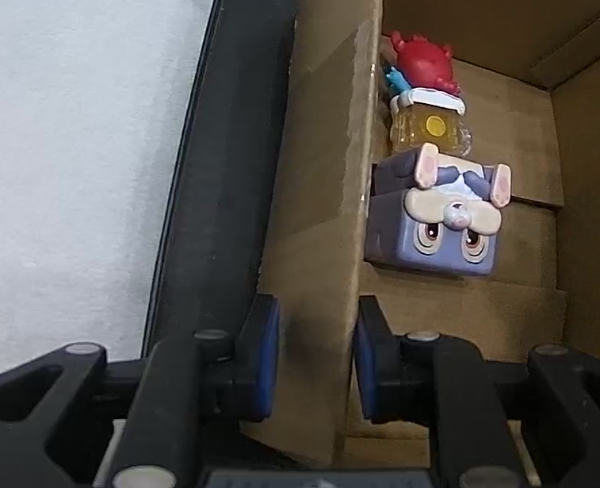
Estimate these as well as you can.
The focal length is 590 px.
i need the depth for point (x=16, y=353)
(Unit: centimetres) 19.8 cm.
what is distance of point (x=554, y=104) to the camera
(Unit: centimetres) 28.4 cm.
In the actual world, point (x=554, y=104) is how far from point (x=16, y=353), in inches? 10.9 in.
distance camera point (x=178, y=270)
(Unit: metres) 0.221 m.
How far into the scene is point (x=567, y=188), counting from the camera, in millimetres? 271 mm.
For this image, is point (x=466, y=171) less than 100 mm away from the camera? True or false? False.
